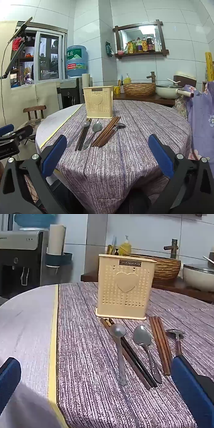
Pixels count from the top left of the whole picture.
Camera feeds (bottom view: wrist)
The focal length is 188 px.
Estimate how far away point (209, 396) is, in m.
0.07
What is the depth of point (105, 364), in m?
0.28
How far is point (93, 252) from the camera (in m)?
1.25
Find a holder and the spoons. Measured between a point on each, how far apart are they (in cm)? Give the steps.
Holder: pixel (125, 285), depth ~ 44.8 cm
Spoons: pixel (119, 344), depth ~ 33.8 cm
Gap across the image ~ 12.2 cm
Depth gap = 44.8 - 33.8 = 11.0 cm
Distance = sqrt(gap across the image**2 + depth gap**2) = sqrt(12.2**2 + 11.0**2) = 16.4 cm
